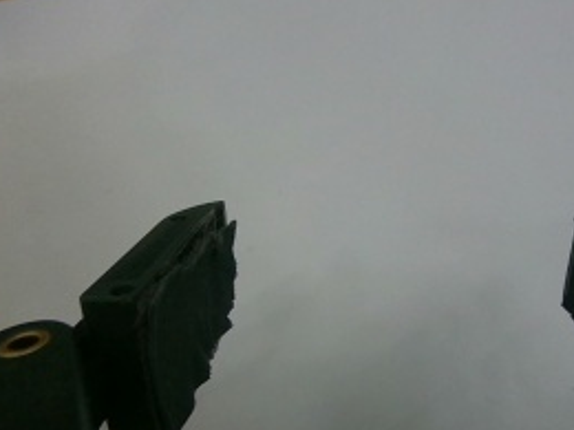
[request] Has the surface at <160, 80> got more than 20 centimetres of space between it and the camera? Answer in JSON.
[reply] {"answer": true}
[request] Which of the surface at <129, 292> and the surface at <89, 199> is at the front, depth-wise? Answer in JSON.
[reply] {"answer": "surface at <129, 292>"}
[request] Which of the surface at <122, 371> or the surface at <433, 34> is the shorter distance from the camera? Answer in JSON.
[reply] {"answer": "surface at <122, 371>"}
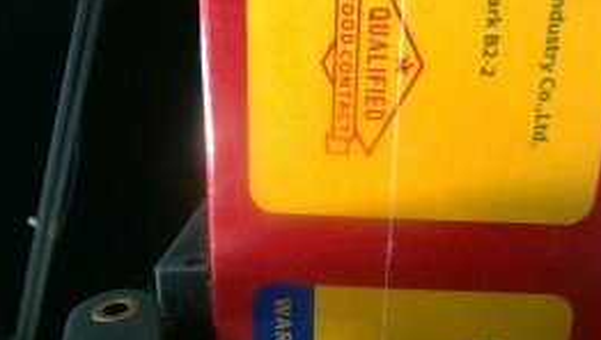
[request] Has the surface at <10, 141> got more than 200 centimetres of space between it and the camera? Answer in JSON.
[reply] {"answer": false}
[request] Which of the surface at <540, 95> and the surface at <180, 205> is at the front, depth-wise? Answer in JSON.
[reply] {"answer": "surface at <540, 95>"}
